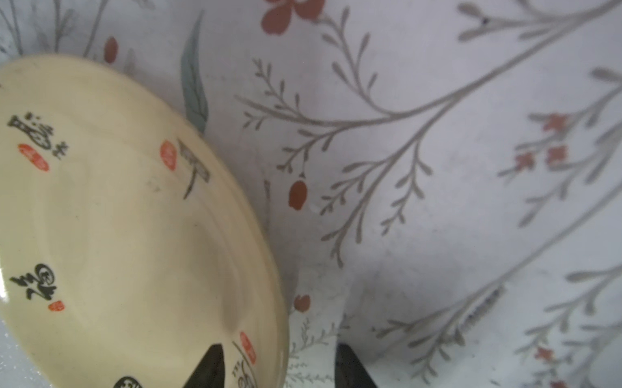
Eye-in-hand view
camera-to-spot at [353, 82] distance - 2.9 inches
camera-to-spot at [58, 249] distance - 4.5 inches
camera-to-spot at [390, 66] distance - 2.8 inches
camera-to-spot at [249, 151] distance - 3.4 inches
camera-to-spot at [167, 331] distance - 4.4 inches
